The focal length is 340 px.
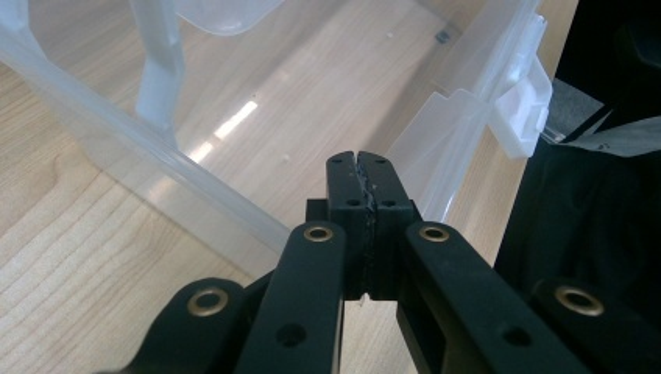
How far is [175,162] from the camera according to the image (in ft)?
0.32

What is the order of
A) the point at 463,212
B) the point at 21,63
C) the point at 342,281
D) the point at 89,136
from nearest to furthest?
the point at 342,281 < the point at 21,63 < the point at 89,136 < the point at 463,212

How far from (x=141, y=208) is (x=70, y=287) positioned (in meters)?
0.05

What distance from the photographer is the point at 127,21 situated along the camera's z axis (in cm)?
23.8

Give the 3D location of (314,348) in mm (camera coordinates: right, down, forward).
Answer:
(-2, 24, 49)

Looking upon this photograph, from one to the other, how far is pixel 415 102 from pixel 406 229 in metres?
0.22

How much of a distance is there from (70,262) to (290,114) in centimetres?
15.3

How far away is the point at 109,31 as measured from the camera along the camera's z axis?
0.23 metres

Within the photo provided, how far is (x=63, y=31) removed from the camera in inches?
8.74

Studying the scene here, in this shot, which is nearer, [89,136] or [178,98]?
[89,136]

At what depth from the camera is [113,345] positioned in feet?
0.52

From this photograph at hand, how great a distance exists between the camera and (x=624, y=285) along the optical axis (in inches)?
9.15

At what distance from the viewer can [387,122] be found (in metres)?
0.26

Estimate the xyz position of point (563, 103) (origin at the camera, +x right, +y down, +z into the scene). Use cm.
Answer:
(101.2, -35.7, 144.3)

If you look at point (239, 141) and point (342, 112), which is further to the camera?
point (342, 112)

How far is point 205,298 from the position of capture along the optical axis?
6.2 centimetres

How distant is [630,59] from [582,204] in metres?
0.26

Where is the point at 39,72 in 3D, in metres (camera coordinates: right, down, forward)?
(-0.088, -0.035, 0.101)

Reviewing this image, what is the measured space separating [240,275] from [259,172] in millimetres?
65

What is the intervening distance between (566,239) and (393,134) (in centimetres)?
15.4

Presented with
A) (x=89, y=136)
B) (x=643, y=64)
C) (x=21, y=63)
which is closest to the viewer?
(x=21, y=63)

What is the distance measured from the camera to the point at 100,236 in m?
0.18

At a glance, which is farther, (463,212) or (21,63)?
(463,212)
